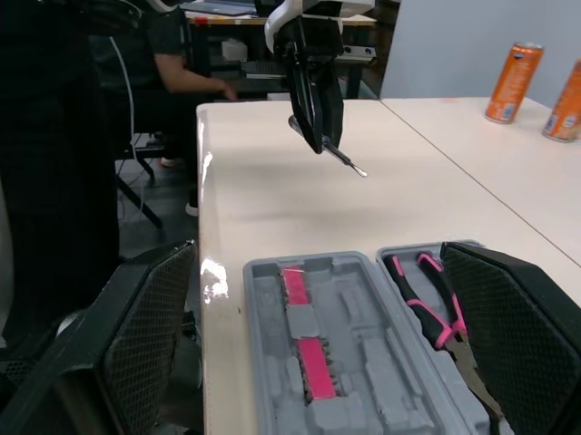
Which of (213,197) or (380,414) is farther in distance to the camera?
(213,197)

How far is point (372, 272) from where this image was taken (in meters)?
0.326

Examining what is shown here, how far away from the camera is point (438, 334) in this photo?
27.4 centimetres

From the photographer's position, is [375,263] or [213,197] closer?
[375,263]

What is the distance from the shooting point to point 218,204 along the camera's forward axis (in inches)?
17.78

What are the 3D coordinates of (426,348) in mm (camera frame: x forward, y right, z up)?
(266, 101, -98)

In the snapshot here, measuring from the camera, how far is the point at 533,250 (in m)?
0.385

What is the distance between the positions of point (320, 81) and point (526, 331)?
0.262 metres

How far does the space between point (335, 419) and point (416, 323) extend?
10.0cm

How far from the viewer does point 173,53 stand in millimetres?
1139

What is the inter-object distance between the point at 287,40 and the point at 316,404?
0.265 m

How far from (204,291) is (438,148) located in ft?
1.489

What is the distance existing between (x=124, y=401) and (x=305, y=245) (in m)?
0.329

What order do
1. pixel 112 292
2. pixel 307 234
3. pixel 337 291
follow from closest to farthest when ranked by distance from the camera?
pixel 112 292 → pixel 337 291 → pixel 307 234

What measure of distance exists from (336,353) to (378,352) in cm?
3.1

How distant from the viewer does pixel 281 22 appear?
272 millimetres

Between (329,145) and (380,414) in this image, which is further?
(329,145)

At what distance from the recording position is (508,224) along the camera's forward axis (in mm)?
423

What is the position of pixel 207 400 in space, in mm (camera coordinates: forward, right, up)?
(253, -60, -131)

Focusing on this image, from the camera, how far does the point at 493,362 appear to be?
0.078 meters

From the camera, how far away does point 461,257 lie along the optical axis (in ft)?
0.305

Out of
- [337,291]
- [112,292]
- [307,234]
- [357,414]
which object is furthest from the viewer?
[307,234]

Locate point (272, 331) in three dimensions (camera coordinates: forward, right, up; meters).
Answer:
(0.287, -0.015, -0.092)
